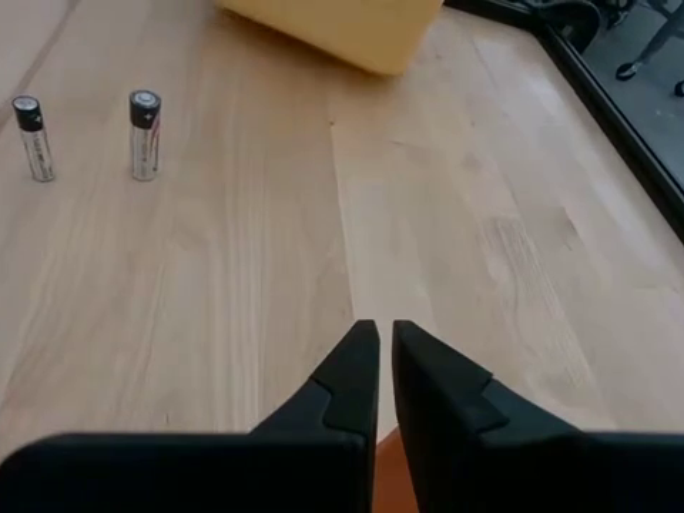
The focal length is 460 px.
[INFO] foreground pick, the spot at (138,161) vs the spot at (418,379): The spot at (418,379)
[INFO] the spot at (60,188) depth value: 227 mm
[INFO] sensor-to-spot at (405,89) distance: 396 mm
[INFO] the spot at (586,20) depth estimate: 585 mm
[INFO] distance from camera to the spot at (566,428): 60 mm
